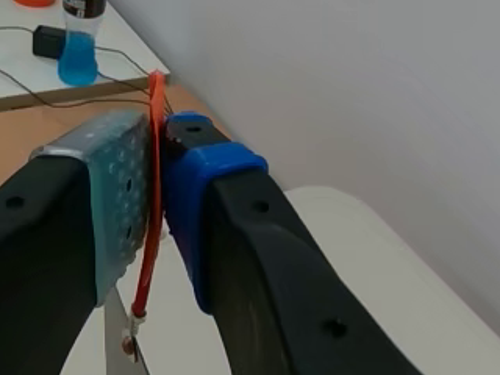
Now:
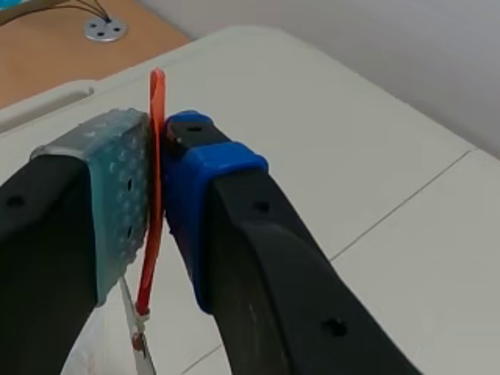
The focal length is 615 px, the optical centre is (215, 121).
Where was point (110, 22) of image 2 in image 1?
hidden
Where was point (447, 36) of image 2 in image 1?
out of view
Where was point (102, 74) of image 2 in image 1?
hidden
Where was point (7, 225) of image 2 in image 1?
on the gripper
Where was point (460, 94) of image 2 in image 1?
out of view
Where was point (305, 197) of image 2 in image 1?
out of view
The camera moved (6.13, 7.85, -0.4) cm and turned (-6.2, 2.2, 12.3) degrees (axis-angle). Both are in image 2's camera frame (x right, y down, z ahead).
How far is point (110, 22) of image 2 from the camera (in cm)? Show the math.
Match in image 1: hidden, so can't triangulate
Depth ≈ 104.7 cm
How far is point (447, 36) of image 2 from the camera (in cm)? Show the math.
Match in image 1: out of view, so can't triangulate
Depth ≈ 67.5 cm
